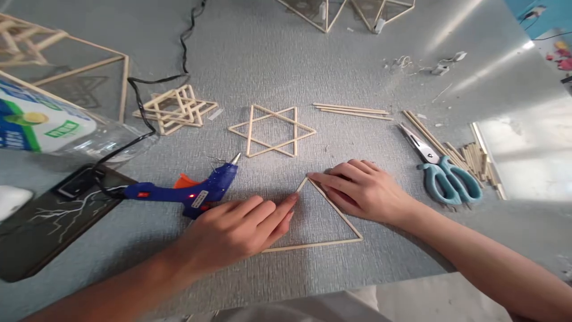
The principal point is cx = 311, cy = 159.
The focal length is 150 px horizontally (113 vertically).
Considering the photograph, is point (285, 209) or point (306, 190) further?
point (306, 190)

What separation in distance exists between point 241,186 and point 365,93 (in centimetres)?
32.6

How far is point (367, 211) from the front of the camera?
7.48 inches

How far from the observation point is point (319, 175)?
21.3 cm

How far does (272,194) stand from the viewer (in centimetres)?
22.2

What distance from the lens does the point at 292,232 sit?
21.0 centimetres

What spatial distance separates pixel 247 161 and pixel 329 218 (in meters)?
0.17

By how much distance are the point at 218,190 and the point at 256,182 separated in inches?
1.96

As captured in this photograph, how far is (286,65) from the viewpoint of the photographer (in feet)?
0.98

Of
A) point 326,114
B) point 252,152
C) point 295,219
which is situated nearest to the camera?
point 295,219

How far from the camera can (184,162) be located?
227mm

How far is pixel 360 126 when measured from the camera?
273mm

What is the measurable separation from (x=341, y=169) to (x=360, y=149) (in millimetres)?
83

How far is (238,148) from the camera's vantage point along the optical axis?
0.24 meters

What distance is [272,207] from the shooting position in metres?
0.19

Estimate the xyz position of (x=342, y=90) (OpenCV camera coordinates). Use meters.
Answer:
(0.063, -0.185, 0.293)

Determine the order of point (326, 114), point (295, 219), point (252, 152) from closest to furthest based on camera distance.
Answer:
point (295, 219) → point (252, 152) → point (326, 114)

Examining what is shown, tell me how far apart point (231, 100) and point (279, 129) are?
0.12m

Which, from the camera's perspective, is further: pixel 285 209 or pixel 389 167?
pixel 389 167

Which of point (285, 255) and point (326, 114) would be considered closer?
point (285, 255)

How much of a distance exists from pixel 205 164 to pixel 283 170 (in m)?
0.12

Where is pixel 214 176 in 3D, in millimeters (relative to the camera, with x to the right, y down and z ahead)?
(-135, 31, 201)

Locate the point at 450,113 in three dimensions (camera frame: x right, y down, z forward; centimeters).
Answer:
(29.2, -12.9, 30.6)
